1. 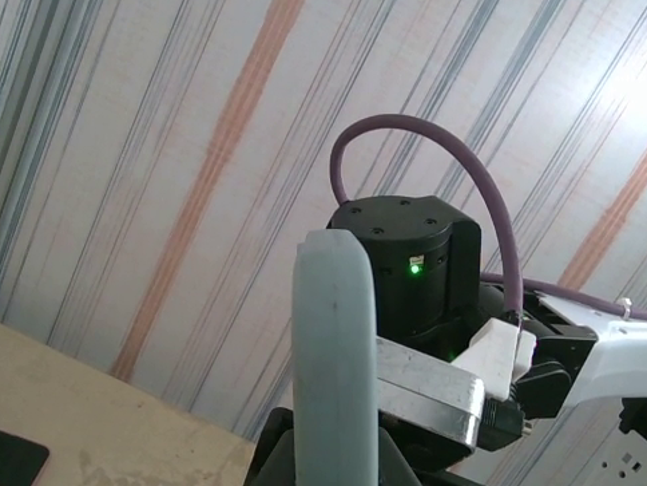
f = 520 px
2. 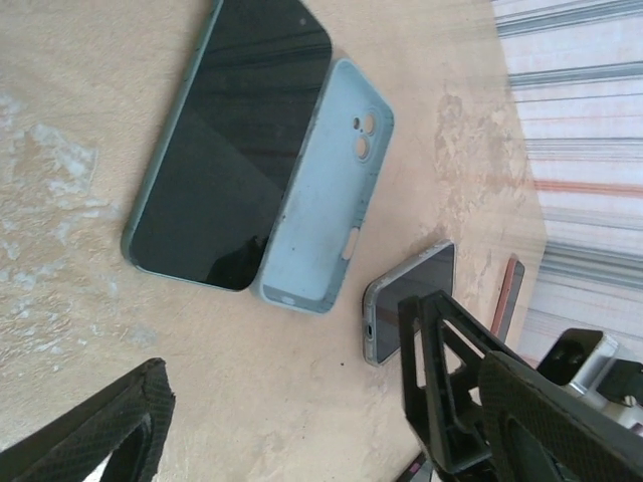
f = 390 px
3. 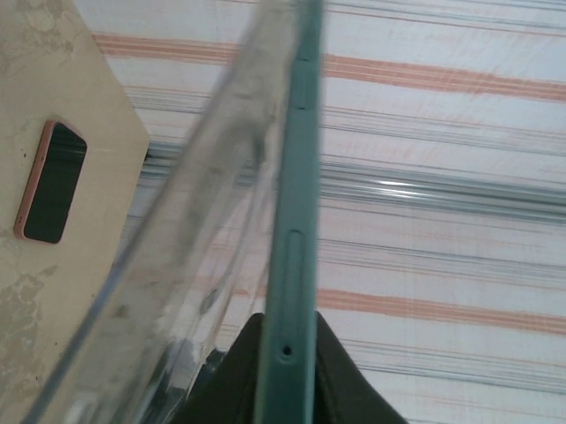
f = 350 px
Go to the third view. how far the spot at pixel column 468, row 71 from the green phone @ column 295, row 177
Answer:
Somewhere around 496 millimetres.
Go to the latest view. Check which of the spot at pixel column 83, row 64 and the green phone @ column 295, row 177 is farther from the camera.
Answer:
My answer is the spot at pixel column 83, row 64.
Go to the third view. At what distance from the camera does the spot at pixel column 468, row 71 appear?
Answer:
Around 466 millimetres.
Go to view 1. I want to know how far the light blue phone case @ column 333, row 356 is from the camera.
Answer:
Estimated at 67 millimetres.
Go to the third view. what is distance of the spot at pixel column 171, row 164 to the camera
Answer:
Close to 760 millimetres.
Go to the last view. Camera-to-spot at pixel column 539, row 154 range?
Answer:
613 millimetres, roughly.
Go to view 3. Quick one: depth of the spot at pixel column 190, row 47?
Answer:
486 millimetres from the camera.
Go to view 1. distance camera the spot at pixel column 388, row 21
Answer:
680 millimetres.
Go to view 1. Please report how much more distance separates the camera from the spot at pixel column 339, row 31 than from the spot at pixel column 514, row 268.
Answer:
It's 478 millimetres farther away.
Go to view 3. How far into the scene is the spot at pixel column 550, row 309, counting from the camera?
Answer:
I'd estimate 681 millimetres.
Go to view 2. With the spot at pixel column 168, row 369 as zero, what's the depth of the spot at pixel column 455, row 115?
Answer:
Around 198 millimetres deeper.
